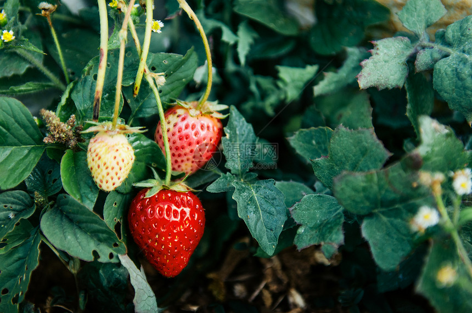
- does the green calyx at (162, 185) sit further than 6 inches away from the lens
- yes
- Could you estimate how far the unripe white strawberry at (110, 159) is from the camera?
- ~8.3 inches
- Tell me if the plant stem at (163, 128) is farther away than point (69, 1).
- no
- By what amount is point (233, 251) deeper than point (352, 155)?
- ~3.2 inches
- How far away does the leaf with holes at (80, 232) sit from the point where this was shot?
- ~8.7 inches
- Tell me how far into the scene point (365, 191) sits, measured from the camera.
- ~7.8 inches
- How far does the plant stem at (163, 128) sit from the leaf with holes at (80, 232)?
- ~2.4 inches
